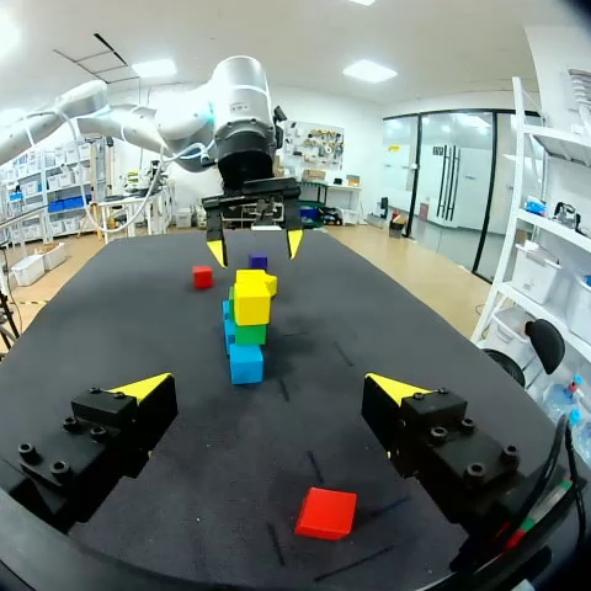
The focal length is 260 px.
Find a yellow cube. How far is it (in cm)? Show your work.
Position in the image: (253, 298)
Edges: (252, 281), (252, 324)
Size in pixels = 324 − 281 = 43 px
True size ≈ 4.0 cm
Depth = focal length × true size / size in pixels = 260 × 4.0 / 43 = 24.2 cm
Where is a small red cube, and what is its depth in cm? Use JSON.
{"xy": [203, 273], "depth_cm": 42.1}
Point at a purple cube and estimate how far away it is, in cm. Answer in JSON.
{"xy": [259, 261], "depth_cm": 49.8}
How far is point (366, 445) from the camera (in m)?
0.181
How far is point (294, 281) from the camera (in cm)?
47.1
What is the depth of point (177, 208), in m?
4.017
